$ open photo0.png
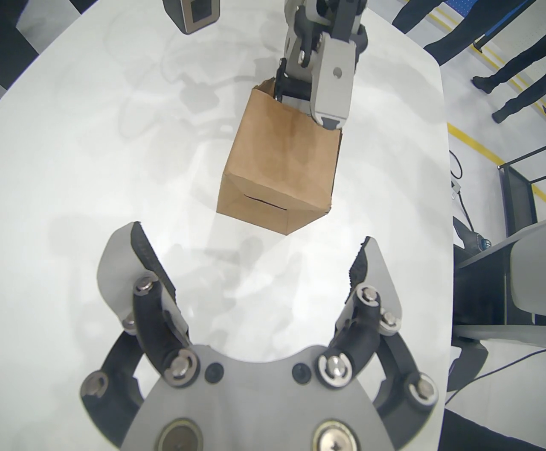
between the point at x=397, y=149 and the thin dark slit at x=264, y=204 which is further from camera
Farther: the point at x=397, y=149
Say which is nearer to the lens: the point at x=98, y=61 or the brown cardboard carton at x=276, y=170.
The brown cardboard carton at x=276, y=170 is closest.
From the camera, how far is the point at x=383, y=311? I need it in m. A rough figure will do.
0.08 metres from the camera.
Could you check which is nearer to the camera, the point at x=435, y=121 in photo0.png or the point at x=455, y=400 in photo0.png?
It's the point at x=435, y=121 in photo0.png.
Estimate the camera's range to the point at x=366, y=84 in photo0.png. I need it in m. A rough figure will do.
0.33 metres.
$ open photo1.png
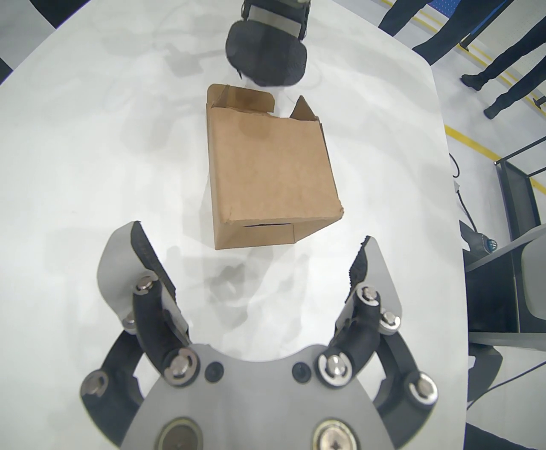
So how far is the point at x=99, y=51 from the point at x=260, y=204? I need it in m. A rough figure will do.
Approximately 0.28 metres.
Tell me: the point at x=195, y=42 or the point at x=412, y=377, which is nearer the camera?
Looks like the point at x=412, y=377.
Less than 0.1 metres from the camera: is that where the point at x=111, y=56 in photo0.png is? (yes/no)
No
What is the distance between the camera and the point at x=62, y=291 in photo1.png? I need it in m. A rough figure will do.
Estimated at 0.14 metres.
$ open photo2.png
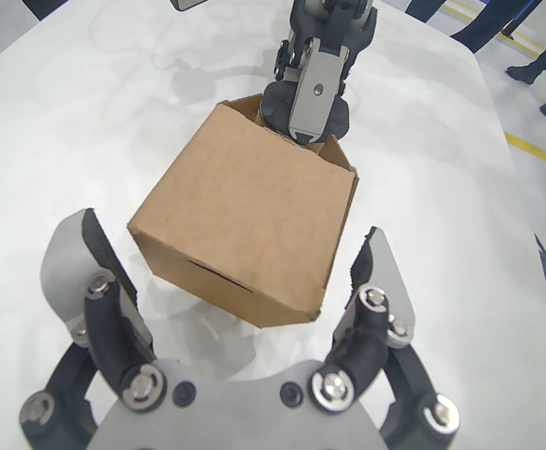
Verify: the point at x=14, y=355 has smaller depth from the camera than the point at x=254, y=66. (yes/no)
Yes
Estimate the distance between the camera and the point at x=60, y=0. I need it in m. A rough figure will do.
Maybe 0.46 metres.
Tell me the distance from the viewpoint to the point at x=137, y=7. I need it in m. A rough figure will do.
0.25 metres, roughly.
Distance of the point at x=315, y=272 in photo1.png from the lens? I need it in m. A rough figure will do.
The point at x=315, y=272 in photo1.png sits about 0.20 metres away.
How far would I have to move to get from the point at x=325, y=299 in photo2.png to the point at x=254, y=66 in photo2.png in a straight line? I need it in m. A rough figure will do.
0.25 metres or so.
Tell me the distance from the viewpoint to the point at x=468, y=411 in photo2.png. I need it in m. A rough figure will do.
Its depth is about 0.19 metres.
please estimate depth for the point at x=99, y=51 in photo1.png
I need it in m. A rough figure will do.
0.21 metres or so.
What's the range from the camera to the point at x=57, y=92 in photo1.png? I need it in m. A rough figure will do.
Close to 0.18 metres.
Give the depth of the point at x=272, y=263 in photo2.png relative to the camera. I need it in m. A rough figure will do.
I'd say 0.10 metres.
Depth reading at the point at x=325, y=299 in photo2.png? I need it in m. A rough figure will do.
It's 0.19 metres away.
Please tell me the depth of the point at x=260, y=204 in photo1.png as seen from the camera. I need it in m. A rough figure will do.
Roughly 0.12 metres.
